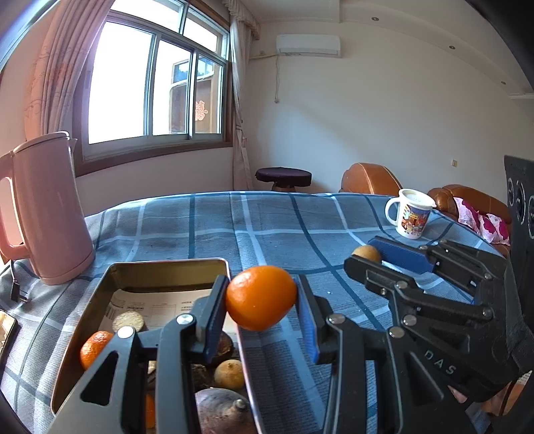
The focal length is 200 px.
So to get the printed mug at (416, 205) to the bright orange mandarin at (262, 292), are we moving it closer to the camera or farther from the camera? -> Closer.
To get to the dark stool at (286, 178), does the bright orange mandarin at (262, 292) need to travel up or down in the frame? -> Up.
With respect to the picture, does the bright orange mandarin at (262, 292) head down or up to reach the printed mug at (416, 205)? -> Up.
I'm curious, is the bright orange mandarin at (262, 292) narrower than 0.8 inches? -> No.
Moving the dark stool at (286, 178) horizontally to reach the printed mug at (416, 205): right or left? -> Right.
Compared to the bright orange mandarin at (262, 292), does the printed mug at (416, 205) lie to the left or the right in this wrist-camera image? -> Right.
